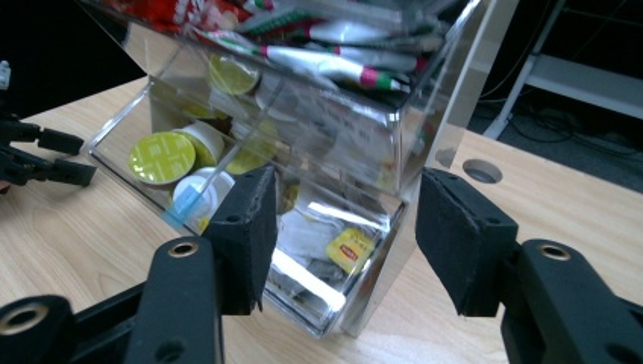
[request] What's the z-distance of pixel 583,229 from the camera?
[reply] 0.356 m.
[request] What's the z-distance of pixel 354,194 from the camera?
[reply] 0.233 m.
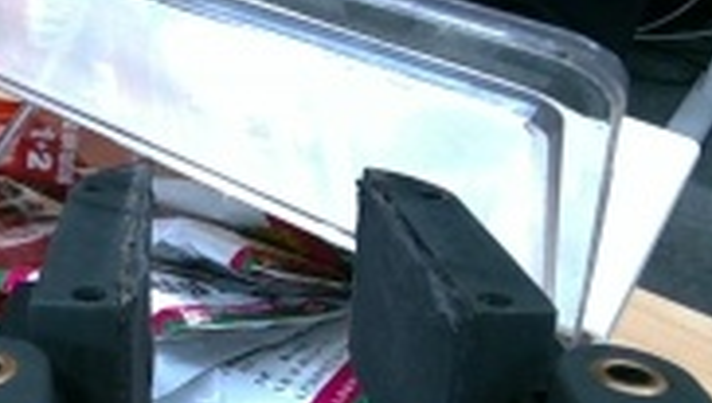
[request] What's the z-distance of pixel 84,142 from the camera?
[reply] 0.230 m.
[request] What's the z-distance of pixel 428,268 from the camera?
[reply] 0.086 m.
